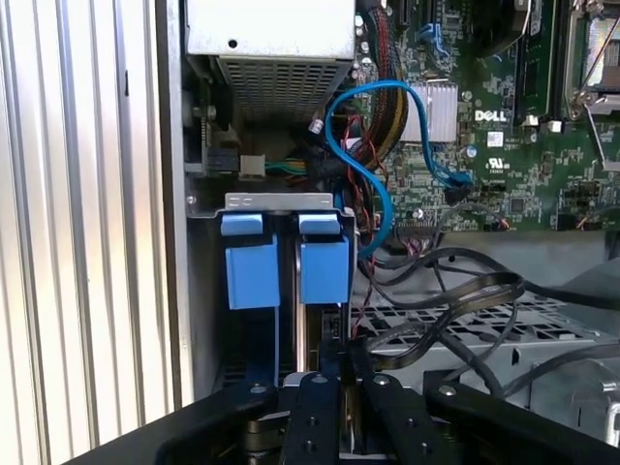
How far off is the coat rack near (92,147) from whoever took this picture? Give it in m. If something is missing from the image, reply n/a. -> n/a
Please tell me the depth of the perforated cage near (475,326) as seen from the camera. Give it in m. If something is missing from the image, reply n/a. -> 0.27 m
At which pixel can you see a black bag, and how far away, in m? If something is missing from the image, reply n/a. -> n/a
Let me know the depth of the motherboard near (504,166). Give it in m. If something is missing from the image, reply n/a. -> 0.31 m
